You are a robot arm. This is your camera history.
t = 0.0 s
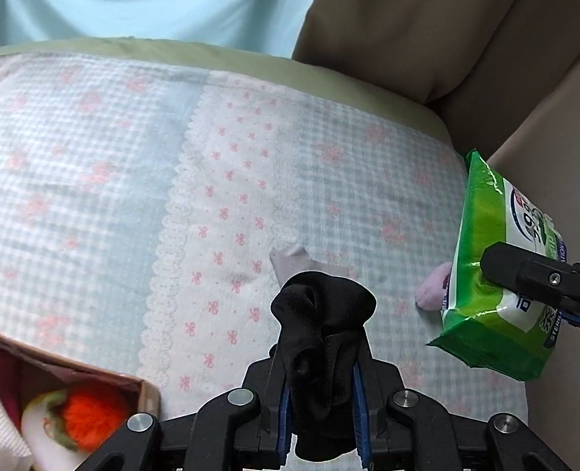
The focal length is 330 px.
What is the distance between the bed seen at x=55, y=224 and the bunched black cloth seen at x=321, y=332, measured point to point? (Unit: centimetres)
~41.0 centimeters
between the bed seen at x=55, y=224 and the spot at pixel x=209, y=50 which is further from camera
the spot at pixel x=209, y=50
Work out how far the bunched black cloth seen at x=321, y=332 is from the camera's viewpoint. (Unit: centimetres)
~10.2 centimeters
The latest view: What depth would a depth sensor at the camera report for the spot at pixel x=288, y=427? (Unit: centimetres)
~7.4 centimeters
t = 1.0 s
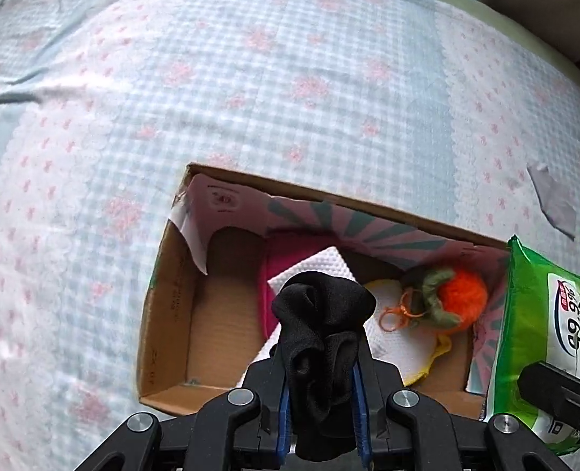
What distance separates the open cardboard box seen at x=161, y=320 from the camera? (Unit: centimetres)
~21.6 centimeters
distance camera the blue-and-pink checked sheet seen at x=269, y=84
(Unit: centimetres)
~38.0 centimeters
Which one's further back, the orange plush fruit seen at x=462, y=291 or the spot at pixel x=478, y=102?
the spot at pixel x=478, y=102
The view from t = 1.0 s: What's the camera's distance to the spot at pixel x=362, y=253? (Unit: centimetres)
~32.2 centimeters
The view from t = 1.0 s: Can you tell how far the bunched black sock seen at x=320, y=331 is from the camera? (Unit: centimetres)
~10.1 centimeters
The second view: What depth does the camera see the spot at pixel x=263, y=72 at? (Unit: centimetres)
~38.4 centimeters
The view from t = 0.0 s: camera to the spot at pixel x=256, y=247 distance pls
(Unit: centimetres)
~41.4 centimeters
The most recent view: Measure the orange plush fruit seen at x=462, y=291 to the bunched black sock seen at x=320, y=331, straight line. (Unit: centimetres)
~22.0 centimeters
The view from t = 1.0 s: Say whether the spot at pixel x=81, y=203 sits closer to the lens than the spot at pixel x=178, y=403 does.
no
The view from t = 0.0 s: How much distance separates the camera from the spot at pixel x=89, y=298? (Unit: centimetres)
~32.9 centimeters
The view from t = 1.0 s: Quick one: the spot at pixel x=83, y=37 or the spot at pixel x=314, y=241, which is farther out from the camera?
the spot at pixel x=83, y=37
